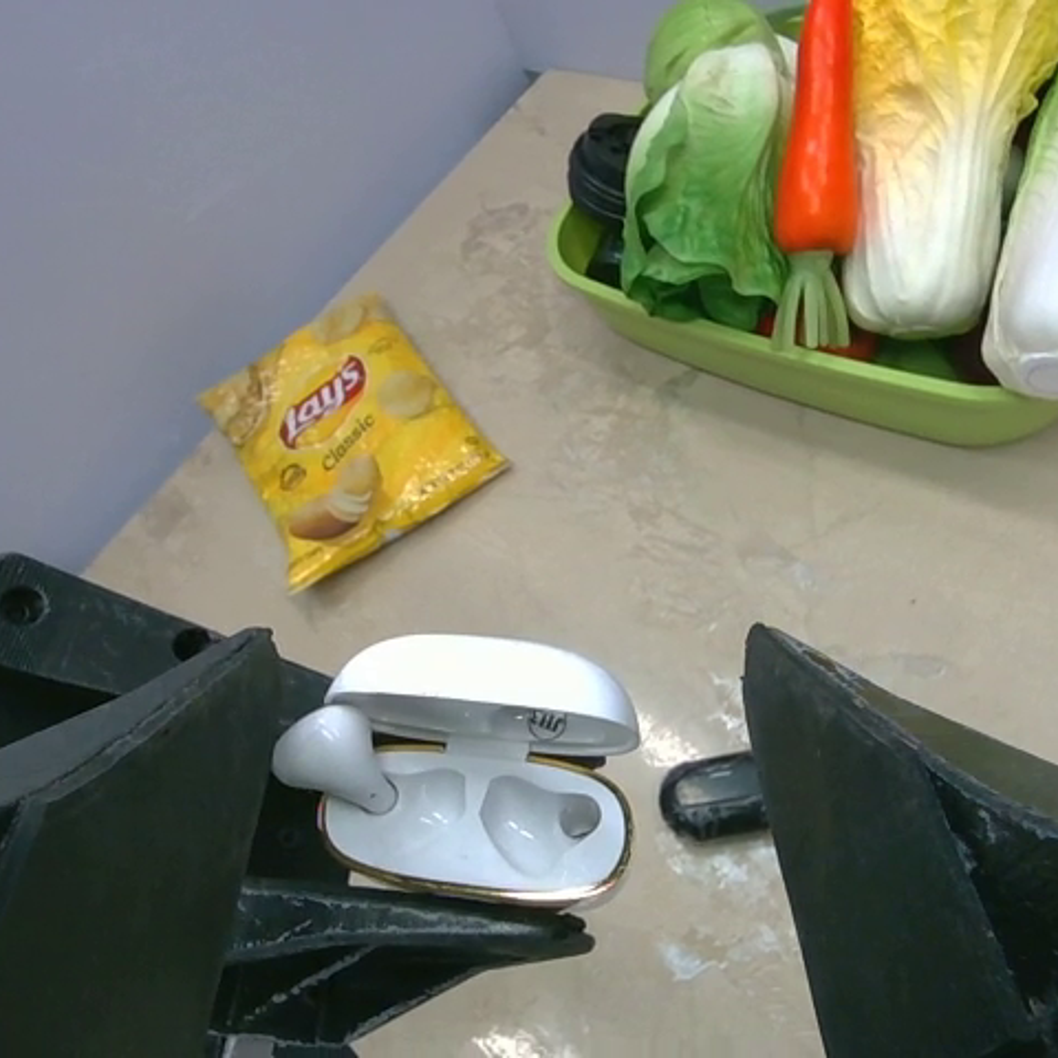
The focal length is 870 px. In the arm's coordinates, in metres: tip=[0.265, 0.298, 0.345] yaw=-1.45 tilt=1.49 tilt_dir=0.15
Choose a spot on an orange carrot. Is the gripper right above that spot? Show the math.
Orange carrot: pixel (816, 135)
Going straight down, the gripper lands at: (509, 646)
Offset right in the picture ≈ 0.103 m
Offset up in the picture ≈ 0.341 m
Picture right, in the arm's axes = (cos(yaw), sin(yaw)) = (cos(-1.45), sin(-1.45)) = (0.121, -0.993)
Picture up, in the arm's axes = (-sin(yaw), cos(yaw)) = (0.993, 0.121)
Move = offset right * picture right + offset up * picture up = 0.103 * (0.121, -0.993) + 0.341 * (0.993, 0.121) = (0.351, -0.061) m
Goal = tip + move = (0.265, 0.298) + (0.351, -0.061) = (0.616, 0.237) m
Length of the move = sqrt(0.351^2 + (-0.061)^2) = 0.356 m
Lined up (within 0.02 m)? 0.356 >= 0.02, so no
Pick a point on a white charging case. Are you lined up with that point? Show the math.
White charging case: pixel (481, 821)
Going straight down, the gripper lands at: (509, 646)
Offset right in the picture ≈ -0.008 m
Offset up in the picture ≈ -0.026 m
Picture right, in the arm's axes = (cos(yaw), sin(yaw)) = (cos(-1.45), sin(-1.45)) = (0.121, -0.993)
Picture up, in the arm's axes = (-sin(yaw), cos(yaw)) = (0.993, 0.121)
Move = offset right * picture right + offset up * picture up = -0.008 * (0.121, -0.993) + (-0.026) * (0.993, 0.121) = (-0.027, 0.005) m
Goal = tip + move = (0.265, 0.298) + (-0.027, 0.005) = (0.238, 0.303) m
Length of the move = sqrt((-0.027)^2 + 0.005^2) = 0.027 m
Lined up (within 0.02 m)? 0.027 >= 0.02, so no
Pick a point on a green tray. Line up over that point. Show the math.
Green tray: pixel (792, 375)
Going straight down, the gripper lands at: (509, 646)
Offset right in the picture ≈ 0.070 m
Offset up in the picture ≈ 0.292 m
Picture right, in the arm's axes = (cos(yaw), sin(yaw)) = (cos(-1.45), sin(-1.45)) = (0.121, -0.993)
Picture up, in the arm's axes = (-sin(yaw), cos(yaw)) = (0.993, 0.121)
Move = offset right * picture right + offset up * picture up = 0.070 * (0.121, -0.993) + 0.292 * (0.993, 0.121) = (0.298, -0.034) m
Goal = tip + move = (0.265, 0.298) + (0.298, -0.034) = (0.563, 0.264) m
Length of the move = sqrt(0.298^2 + (-0.034)^2) = 0.300 m
Lined up already (within 0.02 m)? 0.300 >= 0.02, so no
